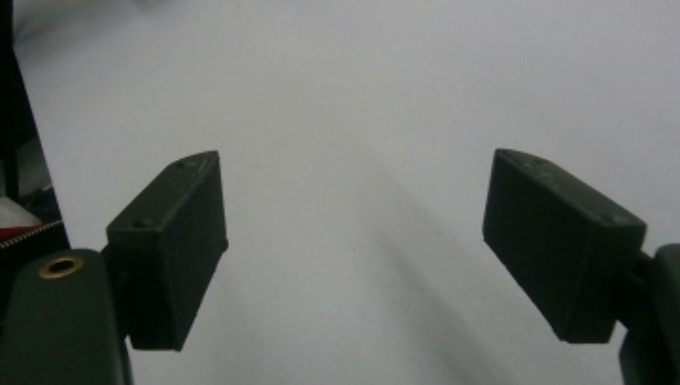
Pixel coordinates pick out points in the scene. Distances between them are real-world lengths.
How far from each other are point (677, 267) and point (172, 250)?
0.09 meters

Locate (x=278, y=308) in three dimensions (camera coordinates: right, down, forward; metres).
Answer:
(-0.025, 0.047, 0.167)

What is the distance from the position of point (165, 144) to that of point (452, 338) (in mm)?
188

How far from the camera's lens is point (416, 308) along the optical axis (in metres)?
0.15

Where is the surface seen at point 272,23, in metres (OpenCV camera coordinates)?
(-0.046, -0.116, 0.277)

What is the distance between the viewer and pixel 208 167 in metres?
0.10

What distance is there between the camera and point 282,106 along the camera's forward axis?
231 mm

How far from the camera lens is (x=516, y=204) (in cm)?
9.4

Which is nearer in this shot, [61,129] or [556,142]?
[556,142]

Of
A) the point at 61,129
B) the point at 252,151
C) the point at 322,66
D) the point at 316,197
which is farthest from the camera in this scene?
the point at 61,129

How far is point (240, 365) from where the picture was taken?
15.8 cm

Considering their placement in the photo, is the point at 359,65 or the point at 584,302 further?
the point at 359,65

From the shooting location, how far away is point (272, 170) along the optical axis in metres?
0.21

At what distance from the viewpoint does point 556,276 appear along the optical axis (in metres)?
0.08

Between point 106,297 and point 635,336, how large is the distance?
0.09m

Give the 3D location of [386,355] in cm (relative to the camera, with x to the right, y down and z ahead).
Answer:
(1.6, 5.8, 14.8)

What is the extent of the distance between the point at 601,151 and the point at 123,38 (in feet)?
1.09

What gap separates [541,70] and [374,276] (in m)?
0.13

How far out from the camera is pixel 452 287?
0.510 ft

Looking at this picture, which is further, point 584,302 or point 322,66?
point 322,66

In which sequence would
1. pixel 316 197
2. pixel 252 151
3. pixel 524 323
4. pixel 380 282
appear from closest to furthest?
pixel 524 323
pixel 380 282
pixel 316 197
pixel 252 151

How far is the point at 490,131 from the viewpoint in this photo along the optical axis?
18.9 cm

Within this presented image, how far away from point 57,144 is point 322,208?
199 millimetres
